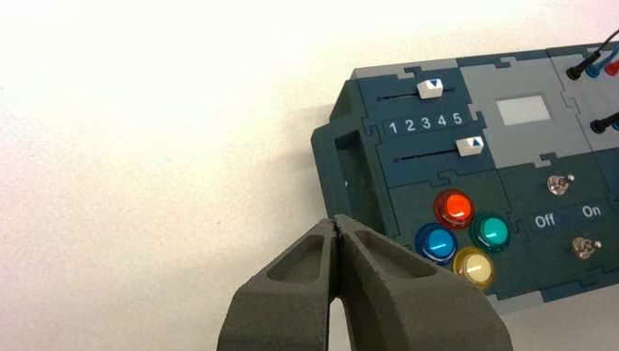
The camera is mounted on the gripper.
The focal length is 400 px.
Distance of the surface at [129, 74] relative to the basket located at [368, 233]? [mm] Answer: no basket in this image
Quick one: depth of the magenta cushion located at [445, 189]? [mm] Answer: not visible
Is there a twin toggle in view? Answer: yes
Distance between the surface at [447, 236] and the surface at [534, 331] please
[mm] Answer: about 173mm
